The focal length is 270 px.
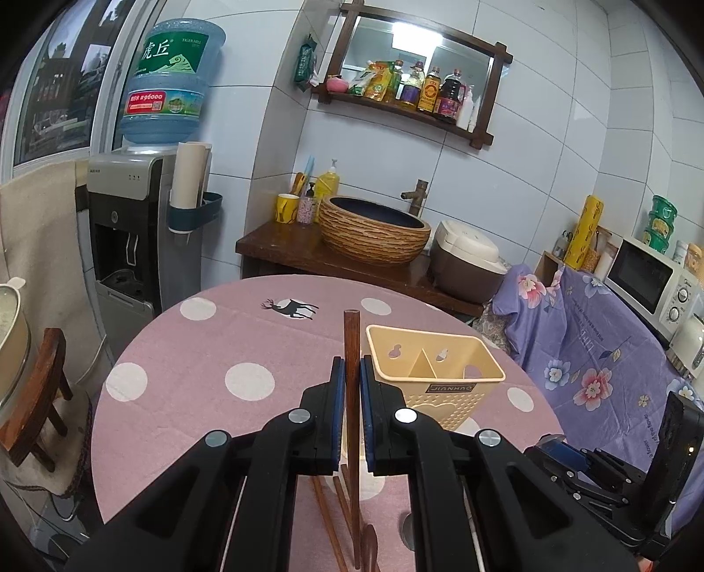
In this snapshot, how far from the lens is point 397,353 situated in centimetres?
27.9

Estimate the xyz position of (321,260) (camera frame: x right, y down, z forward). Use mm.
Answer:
(-88, -98, 767)

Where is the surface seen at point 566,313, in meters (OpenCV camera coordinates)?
(0.894, 0.075, 0.867)

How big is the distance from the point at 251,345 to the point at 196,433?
0.178 m

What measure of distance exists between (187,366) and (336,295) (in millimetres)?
368

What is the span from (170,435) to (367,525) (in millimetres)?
239

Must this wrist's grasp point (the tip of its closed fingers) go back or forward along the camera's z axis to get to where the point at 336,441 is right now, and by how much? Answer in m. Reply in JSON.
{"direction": "back", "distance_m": 0.061}

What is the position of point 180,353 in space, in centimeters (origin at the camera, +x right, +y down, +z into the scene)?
(-25.8, 8.7, 33.8)

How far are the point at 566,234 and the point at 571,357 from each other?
640 mm

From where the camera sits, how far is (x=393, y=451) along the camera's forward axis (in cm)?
6.5

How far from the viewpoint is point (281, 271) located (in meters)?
0.810

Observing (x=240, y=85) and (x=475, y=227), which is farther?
(x=475, y=227)

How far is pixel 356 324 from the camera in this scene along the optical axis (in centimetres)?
11.6

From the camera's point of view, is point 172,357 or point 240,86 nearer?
point 172,357

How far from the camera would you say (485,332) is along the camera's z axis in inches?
31.73

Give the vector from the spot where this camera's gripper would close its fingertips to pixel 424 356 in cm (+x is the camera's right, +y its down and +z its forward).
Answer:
(7.8, 3.2, 14.9)

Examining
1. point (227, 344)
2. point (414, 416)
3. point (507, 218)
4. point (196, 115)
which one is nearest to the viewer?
point (414, 416)

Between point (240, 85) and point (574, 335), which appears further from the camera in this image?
point (574, 335)

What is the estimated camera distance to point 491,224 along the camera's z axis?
1.101 meters

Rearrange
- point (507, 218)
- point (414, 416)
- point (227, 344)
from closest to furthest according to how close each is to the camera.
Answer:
point (414, 416)
point (227, 344)
point (507, 218)

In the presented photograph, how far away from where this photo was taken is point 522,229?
1.089 metres

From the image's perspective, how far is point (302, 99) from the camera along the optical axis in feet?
2.737

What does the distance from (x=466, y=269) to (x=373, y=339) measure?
21.40 inches

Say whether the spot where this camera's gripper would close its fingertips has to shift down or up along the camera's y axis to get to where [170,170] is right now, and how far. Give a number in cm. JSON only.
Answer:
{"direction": "up", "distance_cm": 34.6}

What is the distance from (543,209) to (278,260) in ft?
3.978

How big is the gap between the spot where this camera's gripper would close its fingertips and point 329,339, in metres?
0.343

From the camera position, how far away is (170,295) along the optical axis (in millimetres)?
700
